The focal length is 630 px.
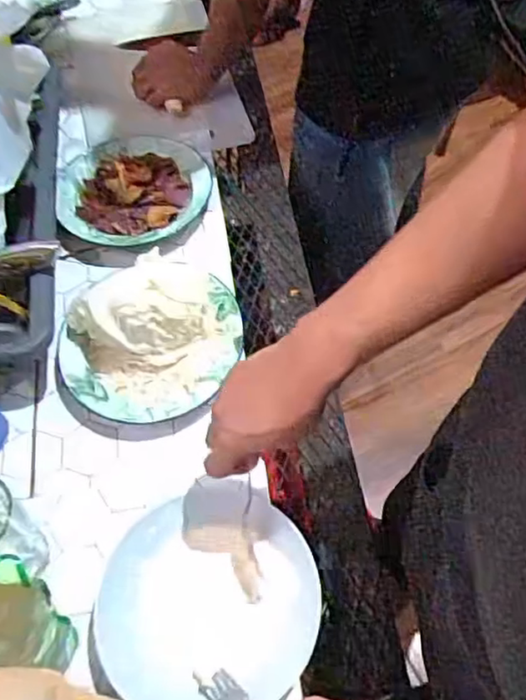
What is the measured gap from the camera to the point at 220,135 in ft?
3.108

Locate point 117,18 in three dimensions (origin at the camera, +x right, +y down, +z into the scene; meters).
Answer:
(-0.270, -0.614, 1.144)

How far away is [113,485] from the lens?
686mm

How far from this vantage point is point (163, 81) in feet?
3.119

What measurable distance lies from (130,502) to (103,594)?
0.354ft

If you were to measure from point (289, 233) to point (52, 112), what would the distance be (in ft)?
1.184

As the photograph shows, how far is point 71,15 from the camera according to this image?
109.0 centimetres

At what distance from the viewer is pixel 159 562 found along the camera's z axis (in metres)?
0.611

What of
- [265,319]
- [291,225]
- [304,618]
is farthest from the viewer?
[291,225]

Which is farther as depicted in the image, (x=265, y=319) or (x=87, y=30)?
(x=87, y=30)

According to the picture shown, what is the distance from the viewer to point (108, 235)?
821 mm

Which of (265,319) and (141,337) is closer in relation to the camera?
(141,337)

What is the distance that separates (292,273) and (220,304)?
121 millimetres

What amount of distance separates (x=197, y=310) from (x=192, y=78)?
18.21 inches

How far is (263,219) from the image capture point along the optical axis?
864mm

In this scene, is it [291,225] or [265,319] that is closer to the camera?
[265,319]

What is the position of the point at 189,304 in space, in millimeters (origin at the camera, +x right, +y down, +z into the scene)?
(-81, -51, 688)

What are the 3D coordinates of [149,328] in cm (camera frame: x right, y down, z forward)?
(-12.5, -2.4, 69.5)

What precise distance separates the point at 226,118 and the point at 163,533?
2.078 feet

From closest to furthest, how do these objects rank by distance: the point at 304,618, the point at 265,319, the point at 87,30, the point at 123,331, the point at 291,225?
the point at 304,618
the point at 123,331
the point at 265,319
the point at 291,225
the point at 87,30

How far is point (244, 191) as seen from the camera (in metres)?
0.898

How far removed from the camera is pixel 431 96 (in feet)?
2.959

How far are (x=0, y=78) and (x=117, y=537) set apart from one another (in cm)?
52.2
